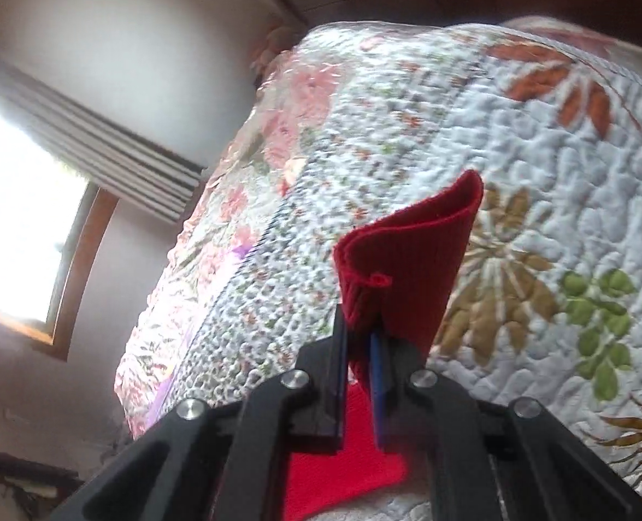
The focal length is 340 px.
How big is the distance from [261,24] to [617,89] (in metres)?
1.81

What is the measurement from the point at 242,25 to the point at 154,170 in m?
0.89

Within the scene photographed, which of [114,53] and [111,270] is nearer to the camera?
[114,53]

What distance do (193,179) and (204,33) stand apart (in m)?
0.78

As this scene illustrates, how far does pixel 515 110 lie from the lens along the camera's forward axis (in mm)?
202

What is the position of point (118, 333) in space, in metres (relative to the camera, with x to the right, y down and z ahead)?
(-1.417, 0.527, 1.969)

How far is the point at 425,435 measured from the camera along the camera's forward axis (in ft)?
0.21

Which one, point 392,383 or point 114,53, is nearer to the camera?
point 392,383

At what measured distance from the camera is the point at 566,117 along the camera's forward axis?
0.565 ft

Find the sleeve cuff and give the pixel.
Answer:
(405, 253)

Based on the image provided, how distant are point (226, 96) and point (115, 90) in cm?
61.6

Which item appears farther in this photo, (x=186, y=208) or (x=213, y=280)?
(x=186, y=208)

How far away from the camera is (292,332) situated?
34.9cm

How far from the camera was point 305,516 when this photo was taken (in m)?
0.30

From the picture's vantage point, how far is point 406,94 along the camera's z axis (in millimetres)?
272

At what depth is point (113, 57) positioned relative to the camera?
118.7cm

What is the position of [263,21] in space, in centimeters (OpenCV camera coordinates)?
(-35.3, -126.5, 143.6)

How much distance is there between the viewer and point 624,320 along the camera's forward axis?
147 mm
